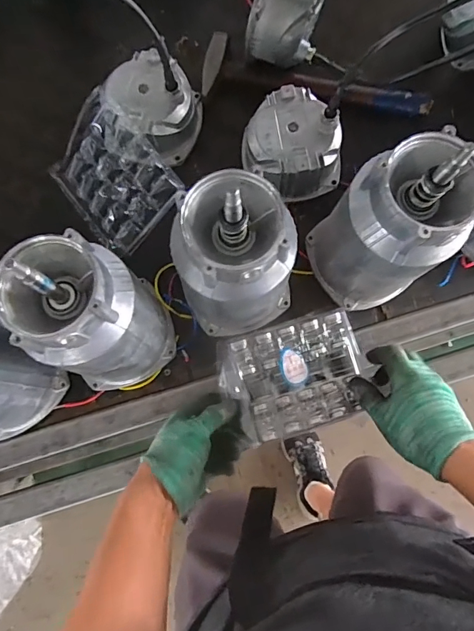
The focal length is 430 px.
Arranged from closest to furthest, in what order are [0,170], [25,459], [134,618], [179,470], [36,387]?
[134,618], [179,470], [36,387], [25,459], [0,170]

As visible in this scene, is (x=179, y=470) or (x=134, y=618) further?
(x=179, y=470)

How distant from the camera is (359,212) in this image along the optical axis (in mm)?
401

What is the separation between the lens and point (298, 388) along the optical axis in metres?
0.512

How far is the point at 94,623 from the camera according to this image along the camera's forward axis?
334 mm

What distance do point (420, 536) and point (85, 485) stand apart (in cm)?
38.9

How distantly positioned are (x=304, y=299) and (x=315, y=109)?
1.225 ft

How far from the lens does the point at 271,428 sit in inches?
19.33

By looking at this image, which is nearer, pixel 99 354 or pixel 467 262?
pixel 99 354

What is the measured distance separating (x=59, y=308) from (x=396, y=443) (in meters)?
0.352

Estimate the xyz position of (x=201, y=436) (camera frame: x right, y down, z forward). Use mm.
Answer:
(-38, 127, 451)

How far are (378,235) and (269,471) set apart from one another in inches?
42.41

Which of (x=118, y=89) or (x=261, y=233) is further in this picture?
(x=118, y=89)

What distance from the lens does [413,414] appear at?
42.8 cm

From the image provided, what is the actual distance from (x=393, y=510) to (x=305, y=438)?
763mm

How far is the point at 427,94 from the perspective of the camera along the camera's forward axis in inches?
23.56

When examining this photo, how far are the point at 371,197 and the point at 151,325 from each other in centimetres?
25.5

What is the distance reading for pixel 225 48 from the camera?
0.615 meters

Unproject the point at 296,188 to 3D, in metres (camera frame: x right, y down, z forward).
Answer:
(0.077, -0.163, 0.553)

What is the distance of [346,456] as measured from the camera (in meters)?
1.292

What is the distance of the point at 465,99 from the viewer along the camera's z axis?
2.020 ft

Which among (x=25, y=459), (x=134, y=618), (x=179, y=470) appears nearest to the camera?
(x=134, y=618)

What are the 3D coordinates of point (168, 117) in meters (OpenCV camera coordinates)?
(-0.087, -0.253, 0.546)
